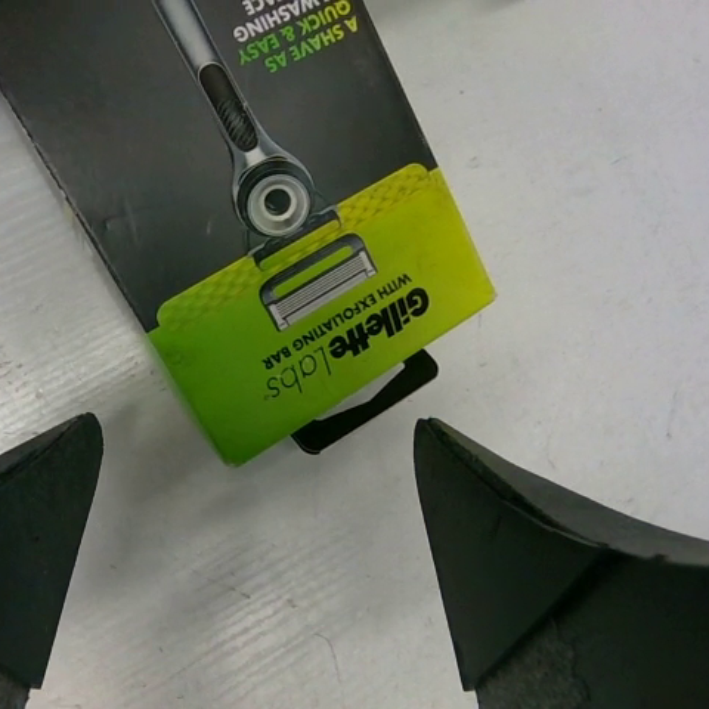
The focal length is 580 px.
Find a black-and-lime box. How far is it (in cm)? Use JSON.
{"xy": [234, 148], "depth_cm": 15.2}
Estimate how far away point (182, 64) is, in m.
0.15
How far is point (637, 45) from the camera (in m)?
0.26
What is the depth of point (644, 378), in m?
0.25
